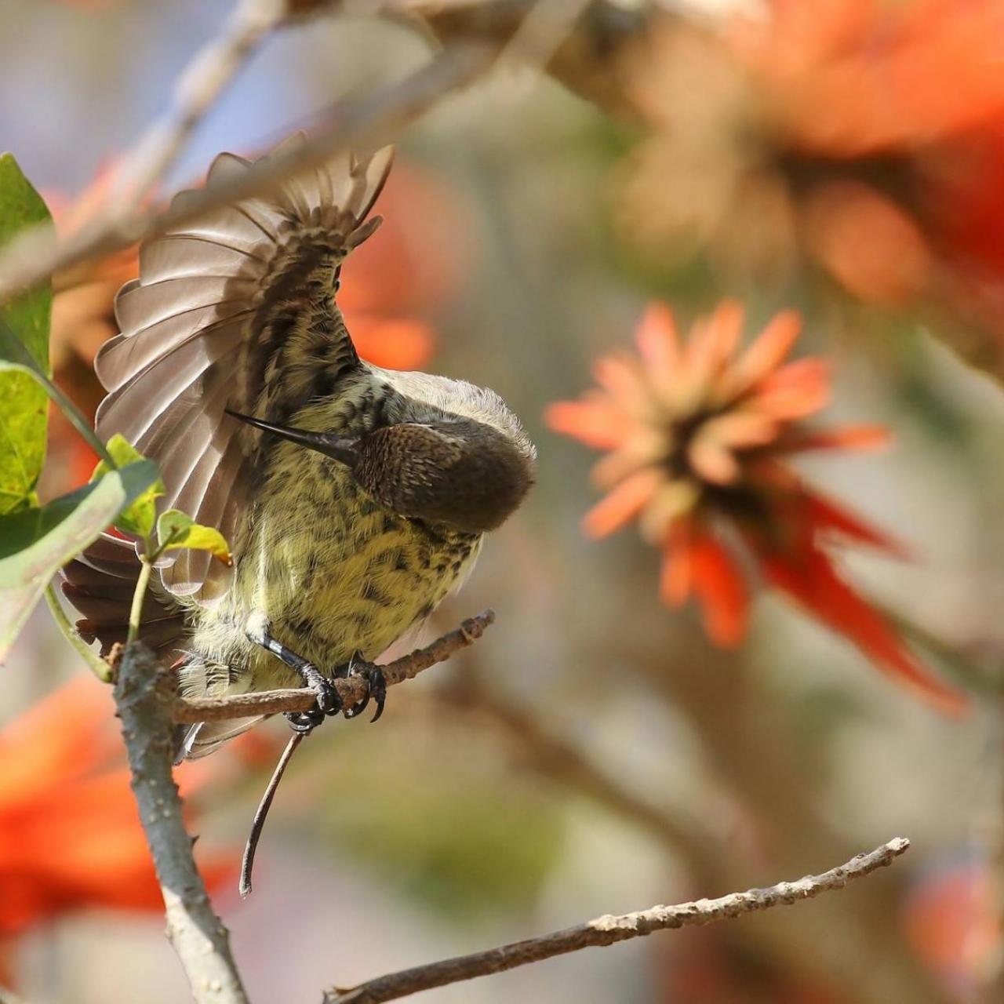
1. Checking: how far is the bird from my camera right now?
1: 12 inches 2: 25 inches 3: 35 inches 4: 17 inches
1
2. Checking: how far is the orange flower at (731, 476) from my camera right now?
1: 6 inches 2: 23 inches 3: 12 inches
3
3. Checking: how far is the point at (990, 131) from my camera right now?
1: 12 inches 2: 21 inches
1
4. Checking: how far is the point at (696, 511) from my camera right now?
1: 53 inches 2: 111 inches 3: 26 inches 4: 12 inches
4
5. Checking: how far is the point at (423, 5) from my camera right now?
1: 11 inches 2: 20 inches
1
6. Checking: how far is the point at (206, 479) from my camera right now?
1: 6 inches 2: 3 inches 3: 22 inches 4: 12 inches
4
